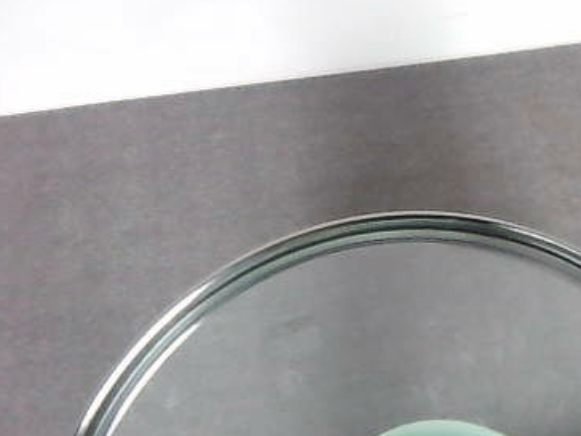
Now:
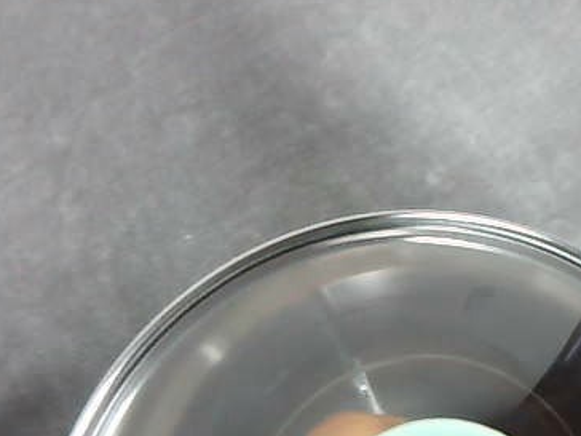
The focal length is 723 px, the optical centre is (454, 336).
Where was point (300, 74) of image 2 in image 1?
out of view
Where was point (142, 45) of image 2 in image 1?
out of view
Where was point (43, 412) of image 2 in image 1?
out of view
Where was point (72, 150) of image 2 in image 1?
out of view
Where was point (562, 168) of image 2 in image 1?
out of view
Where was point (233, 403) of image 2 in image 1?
out of view
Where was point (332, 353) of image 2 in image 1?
out of view
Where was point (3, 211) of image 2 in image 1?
out of view
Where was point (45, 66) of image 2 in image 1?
out of view
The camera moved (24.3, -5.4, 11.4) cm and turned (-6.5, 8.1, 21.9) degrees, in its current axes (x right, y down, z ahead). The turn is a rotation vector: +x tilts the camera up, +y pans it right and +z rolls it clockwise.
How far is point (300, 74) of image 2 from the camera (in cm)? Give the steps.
Same point in image 1: out of view, so can't triangulate
Depth by eye: about 36.0 cm
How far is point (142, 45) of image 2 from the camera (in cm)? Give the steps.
Same point in image 1: out of view, so can't triangulate
Depth by eye: about 35.8 cm
